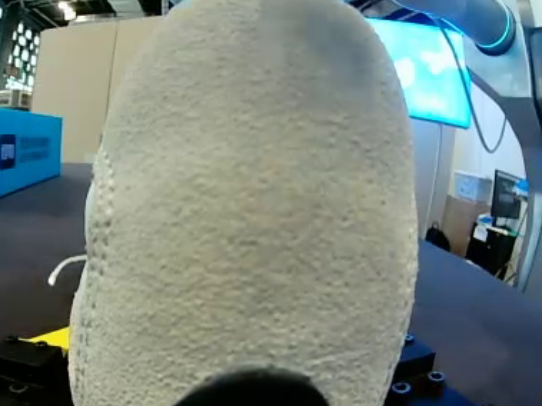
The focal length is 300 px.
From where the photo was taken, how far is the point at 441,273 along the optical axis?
0.29 m

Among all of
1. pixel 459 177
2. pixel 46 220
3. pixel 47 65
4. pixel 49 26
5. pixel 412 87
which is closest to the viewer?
pixel 46 220

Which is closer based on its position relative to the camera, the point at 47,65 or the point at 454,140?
the point at 47,65

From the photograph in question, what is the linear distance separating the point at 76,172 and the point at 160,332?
75.5 cm

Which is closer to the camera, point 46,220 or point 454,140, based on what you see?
point 46,220

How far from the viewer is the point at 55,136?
1.715 ft

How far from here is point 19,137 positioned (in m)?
0.36

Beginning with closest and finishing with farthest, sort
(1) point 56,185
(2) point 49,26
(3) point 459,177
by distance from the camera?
1. (1) point 56,185
2. (3) point 459,177
3. (2) point 49,26

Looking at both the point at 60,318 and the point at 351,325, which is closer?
the point at 351,325

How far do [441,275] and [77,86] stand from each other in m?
2.69

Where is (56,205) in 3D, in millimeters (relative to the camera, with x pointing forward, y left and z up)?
(339, 291, -2)

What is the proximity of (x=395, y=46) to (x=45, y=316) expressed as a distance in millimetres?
2116

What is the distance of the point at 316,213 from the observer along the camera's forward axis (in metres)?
0.05

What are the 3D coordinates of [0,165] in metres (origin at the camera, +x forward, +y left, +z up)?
(0.314, 0.395, 0.062)

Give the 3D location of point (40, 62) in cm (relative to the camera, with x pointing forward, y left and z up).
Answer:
(190.0, 197.5, 131.2)

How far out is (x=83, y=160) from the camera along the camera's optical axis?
7.014 ft

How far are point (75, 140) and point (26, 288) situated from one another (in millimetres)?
2505

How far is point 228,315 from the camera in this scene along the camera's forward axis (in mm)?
44

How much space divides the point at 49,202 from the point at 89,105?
7.286 feet

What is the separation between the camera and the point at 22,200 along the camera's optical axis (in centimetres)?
32.8

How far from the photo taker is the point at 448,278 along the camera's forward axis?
0.907 ft

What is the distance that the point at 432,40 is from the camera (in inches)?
62.03

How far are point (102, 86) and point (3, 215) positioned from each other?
2.28m
